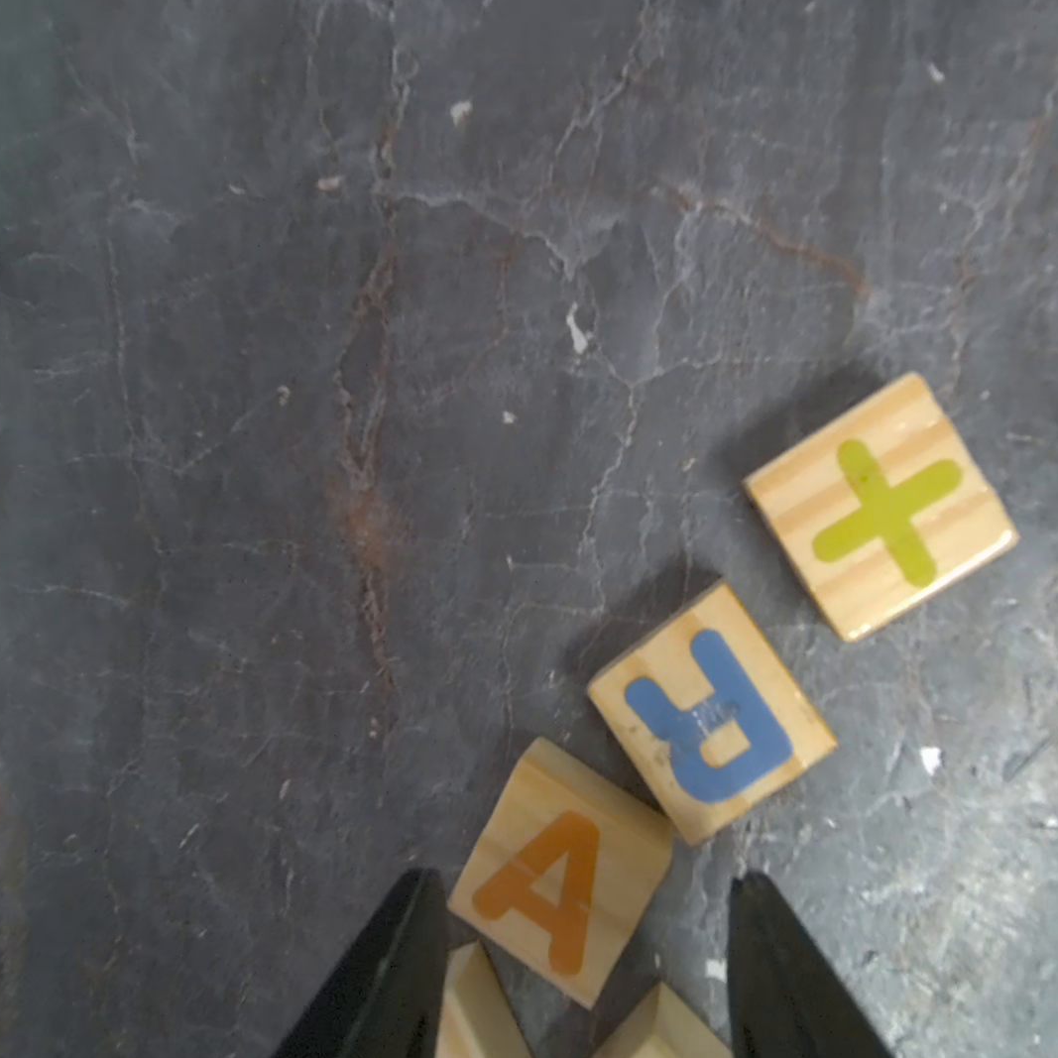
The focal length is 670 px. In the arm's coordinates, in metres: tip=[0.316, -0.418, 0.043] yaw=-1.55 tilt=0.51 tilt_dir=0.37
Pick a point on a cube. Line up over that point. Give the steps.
Cube: pixel (568, 861)
Where the gripper would land: (599, 859)
Offset right in the image ≈ -0.005 m
Offset up in the image ≈ -0.001 m
Image right, in the arm's axes = (cos(yaw), sin(yaw)) = (cos(-1.55), sin(-1.55)) = (0.021, -1.000)
Image up, in the arm's axes = (-sin(yaw), cos(yaw)) = (1.000, 0.021)
Move = offset right × image right + offset up × image up = -0.005 × (0.021, -1.000) + (-0.001) × (1.000, 0.021) = (-0.001, 0.005) m
Target = tip + move = (0.316, -0.418) + (-0.001, 0.005) = (0.315, -0.413) m
Length of the move = √((-0.001)² + 0.005²) = 0.005 m
Lined up already (within 0.02 m)? 0.005 < 0.02, so yes
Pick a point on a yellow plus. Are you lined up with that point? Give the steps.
Yellow plus: pixel (885, 518)
Where the gripper would land: (599, 859)
Offset right in the image ≈ 0.045 m
Offset up in the image ≈ 0.053 m
Image right, in the arm's axes = (cos(yaw), sin(yaw)) = (cos(-1.55), sin(-1.55)) = (0.021, -1.000)
Image up, in the arm's axes = (-sin(yaw), cos(yaw)) = (1.000, 0.021)
Move = offset right × image right + offset up × image up = 0.045 × (0.021, -1.000) + 0.053 × (1.000, 0.021) = (0.054, -0.044) m
Target = tip + move = (0.316, -0.418) + (0.054, -0.044) = (0.370, -0.462) m
Length of the move = √(0.054² + (-0.044)²) = 0.070 m
Lined up (within 0.02 m)? 0.070 ≥ 0.02, so no
